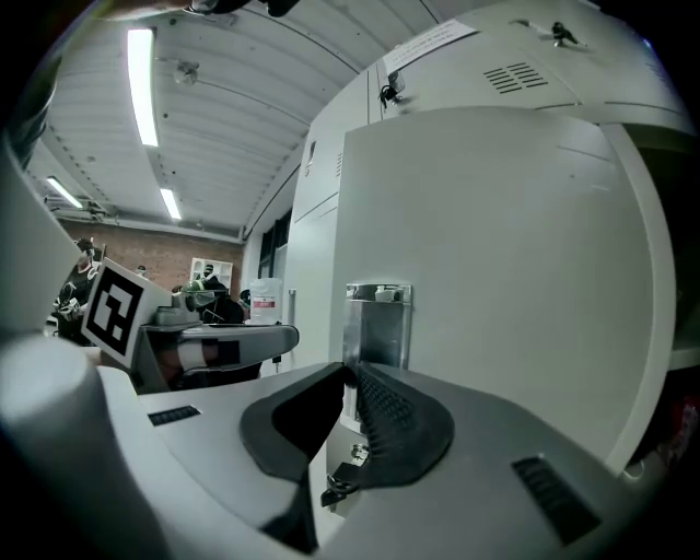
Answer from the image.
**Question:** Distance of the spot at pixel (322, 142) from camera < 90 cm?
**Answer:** yep

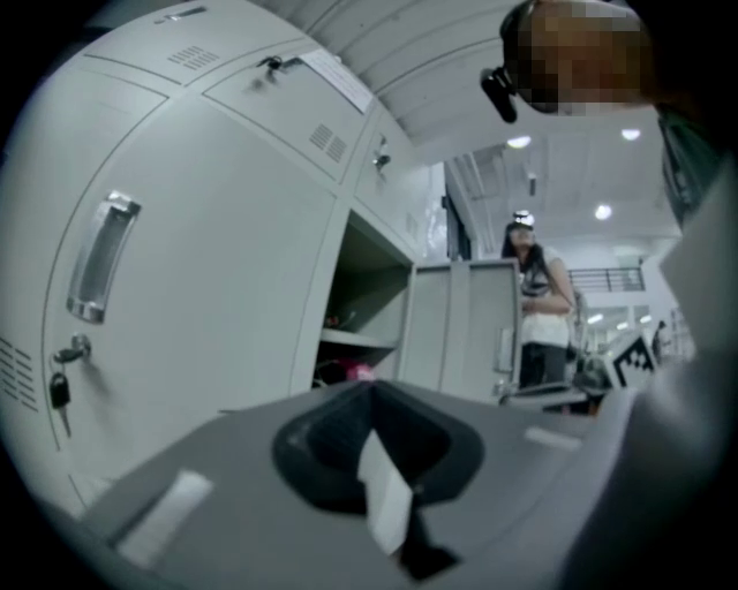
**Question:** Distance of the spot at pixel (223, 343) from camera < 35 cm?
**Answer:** yep

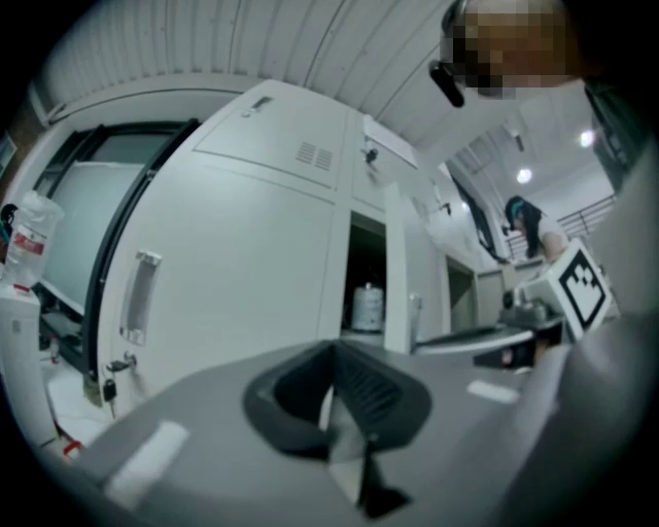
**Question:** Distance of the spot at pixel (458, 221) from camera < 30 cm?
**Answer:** nope

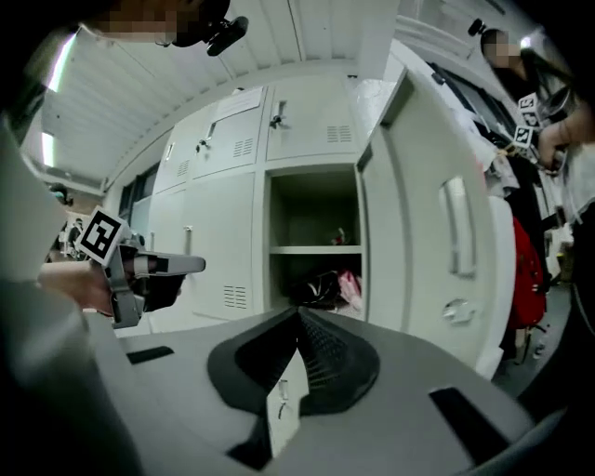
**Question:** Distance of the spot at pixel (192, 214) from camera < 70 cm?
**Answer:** yep

